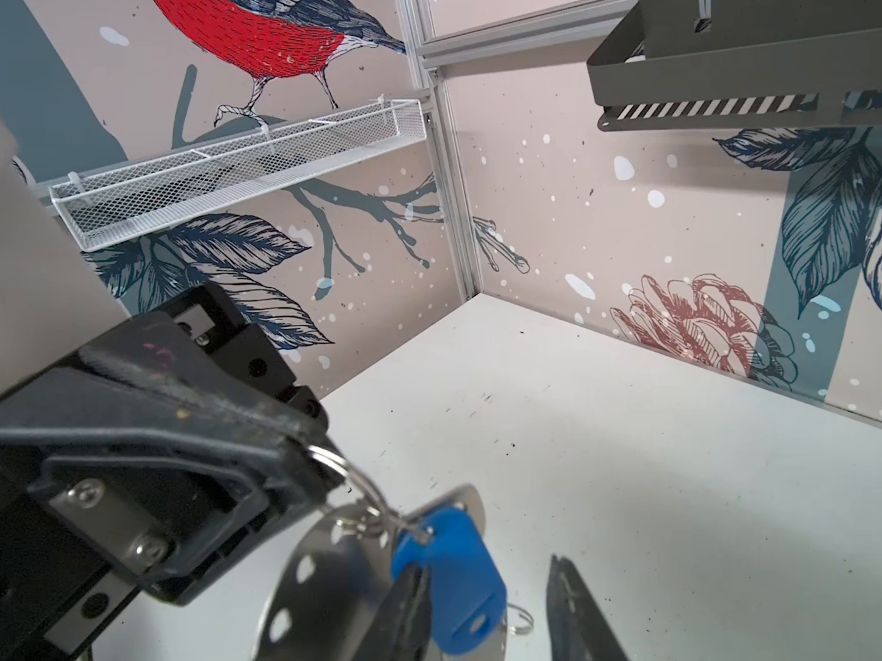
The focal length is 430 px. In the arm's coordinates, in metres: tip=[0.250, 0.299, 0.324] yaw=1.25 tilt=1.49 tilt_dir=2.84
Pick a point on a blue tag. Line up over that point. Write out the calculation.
Blue tag: pixel (470, 607)
Going straight down, the gripper lands at: (490, 605)
Offset right in the image ~ -0.004 m
Offset up in the image ~ 0.001 m
Image right, in the arm's axes = (cos(yaw), sin(yaw)) = (cos(1.25), sin(1.25)) = (0.315, 0.949)
Image up, in the arm's axes = (-sin(yaw), cos(yaw)) = (-0.949, 0.315)
Move = offset right * image right + offset up * image up = -0.004 * (0.315, 0.949) + 0.001 * (-0.949, 0.315) = (-0.002, -0.003) m
Target = tip + move = (0.250, 0.299) + (-0.002, -0.003) = (0.248, 0.296) m
Length of the move = sqrt((-0.002)**2 + (-0.003)**2) = 0.004 m
Lined up before the move (within 0.02 m)? 0.004 < 0.02, so yes
